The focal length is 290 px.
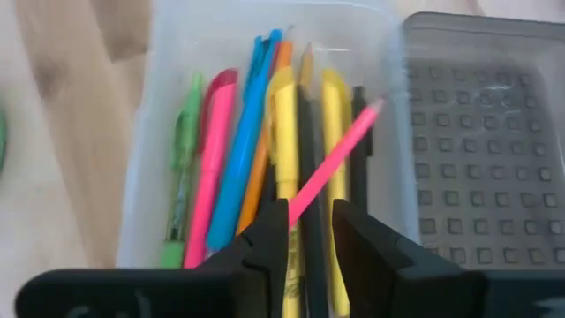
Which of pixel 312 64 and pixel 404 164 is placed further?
pixel 312 64

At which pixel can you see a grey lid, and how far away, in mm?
(482, 151), 185 mm

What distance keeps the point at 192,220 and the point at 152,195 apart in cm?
3.2

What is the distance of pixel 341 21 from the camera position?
0.18 meters

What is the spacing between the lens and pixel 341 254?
9.2cm

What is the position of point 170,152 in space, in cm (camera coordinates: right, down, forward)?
(-6.7, -0.5, 16.9)

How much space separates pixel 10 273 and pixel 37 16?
0.15 m

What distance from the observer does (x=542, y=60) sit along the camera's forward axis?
0.650 ft

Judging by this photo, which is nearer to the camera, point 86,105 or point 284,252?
point 284,252

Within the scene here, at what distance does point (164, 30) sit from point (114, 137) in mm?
77

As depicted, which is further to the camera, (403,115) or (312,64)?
(312,64)

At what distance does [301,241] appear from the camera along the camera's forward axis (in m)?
0.15

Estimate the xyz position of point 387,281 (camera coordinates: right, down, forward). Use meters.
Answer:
(0.022, 0.026, 0.062)

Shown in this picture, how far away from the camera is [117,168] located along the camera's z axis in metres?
0.16

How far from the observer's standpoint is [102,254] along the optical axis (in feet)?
0.50

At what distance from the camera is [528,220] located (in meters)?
0.18

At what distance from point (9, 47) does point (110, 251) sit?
14.0 centimetres

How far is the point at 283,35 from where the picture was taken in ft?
0.58
